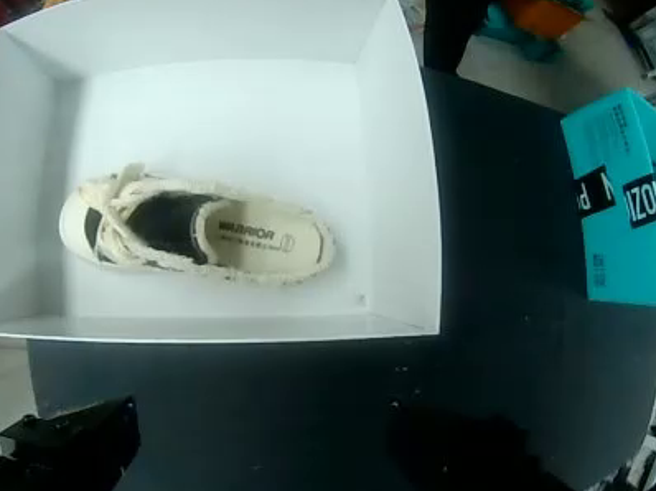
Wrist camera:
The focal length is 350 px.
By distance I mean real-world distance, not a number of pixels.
(1) Compute the norm of the vector from point (345, 346) to point (557, 338).
Solution: ~32.9 cm
(2) Guess how far point (211, 51) is from the lens.
Solution: ~33.3 cm
(3) Tell me the distance between the camera and point (300, 119).
Solution: ~36.0 cm
(4) Relative to the camera, is point (292, 42) nearer than point (528, 78)? Yes or no?
Solution: yes
(5) Nearer to camera: point (557, 338), or point (345, 346)?
Solution: point (345, 346)
